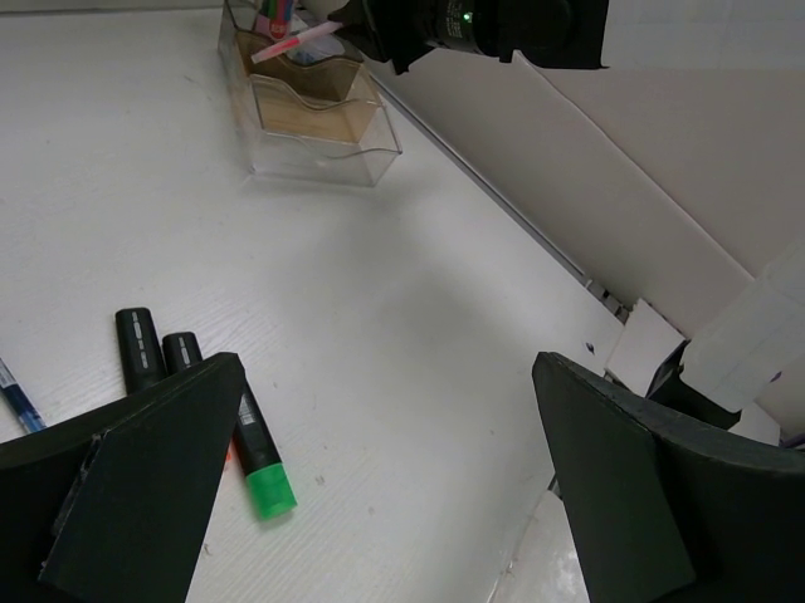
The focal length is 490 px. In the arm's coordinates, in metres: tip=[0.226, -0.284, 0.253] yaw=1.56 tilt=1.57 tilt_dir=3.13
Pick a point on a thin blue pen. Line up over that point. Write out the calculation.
Thin blue pen: at (18, 401)
Spot straight below the gripper: (234, 547)
Offset right in the image: about -0.150 m
Offset up in the image: about 0.068 m
Image right, in the arm's axes = (cos(yaw), sin(yaw)) = (cos(1.56), sin(1.56)) = (0.011, 1.000)
Image up, in the arm's axes = (-sin(yaw), cos(yaw)) = (-1.000, 0.011)
Move = offset right * image right + offset up * image up = -0.150 * (0.011, 1.000) + 0.068 * (-1.000, 0.011) = (-0.070, -0.149) m
Goal = tip + move = (0.226, -0.284) + (-0.070, -0.149) = (0.156, -0.433) m
Length of the move = sqrt((-0.070)^2 + (-0.149)^2) = 0.165 m
Lined up already (within 0.02 m)? 0.165 >= 0.02, so no
